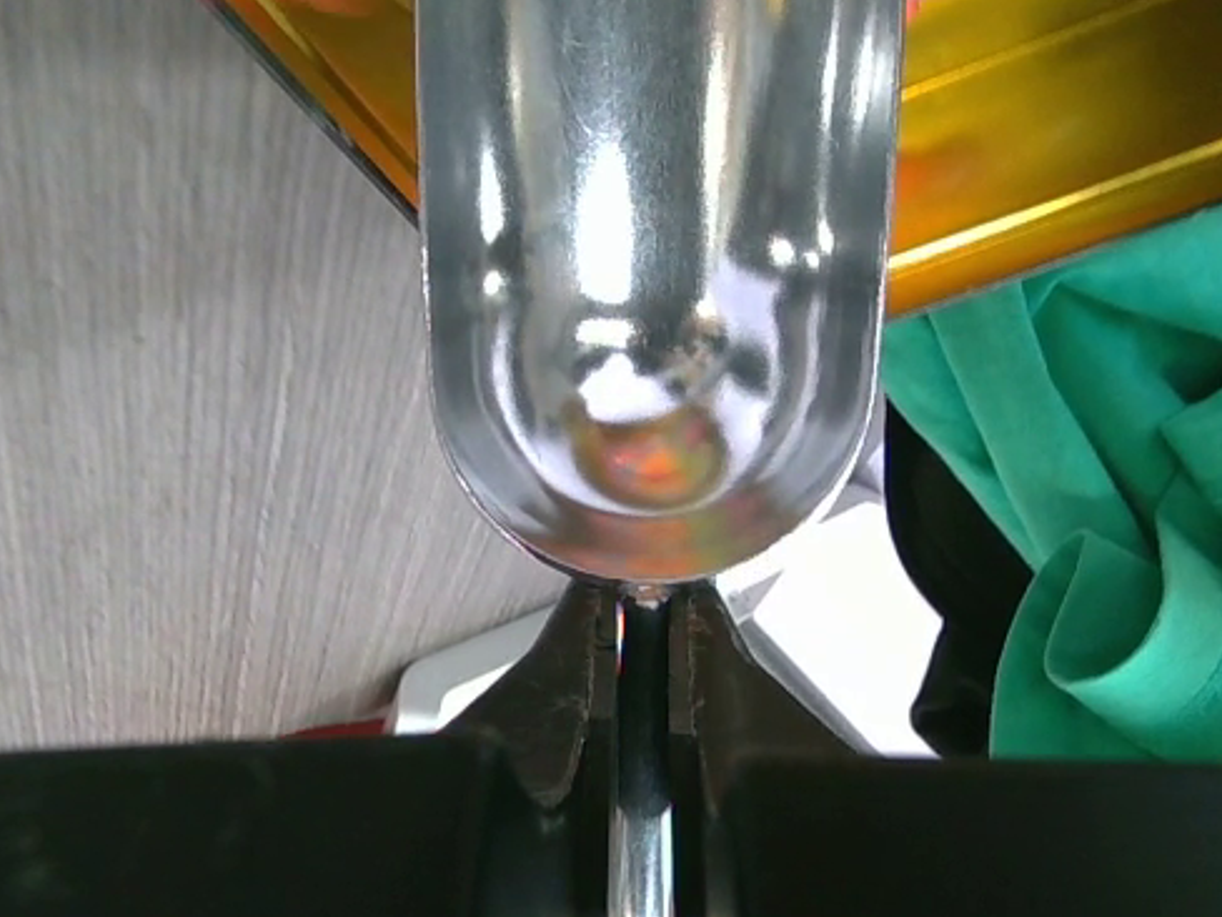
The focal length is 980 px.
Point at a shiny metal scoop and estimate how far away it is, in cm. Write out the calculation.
Position in the image: (652, 249)
Edges: (421, 229), (887, 229)
Apparent span = 887 − 421 = 466 px
True span ≈ 4.9 cm
Distance = focal length × true span ÷ apparent span = 980 × 4.9 ÷ 466 = 10.3 cm
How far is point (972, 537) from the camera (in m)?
0.31
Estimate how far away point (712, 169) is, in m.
0.10
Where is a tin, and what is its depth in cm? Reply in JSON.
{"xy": [1165, 76], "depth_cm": 18.9}
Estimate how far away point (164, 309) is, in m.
0.17
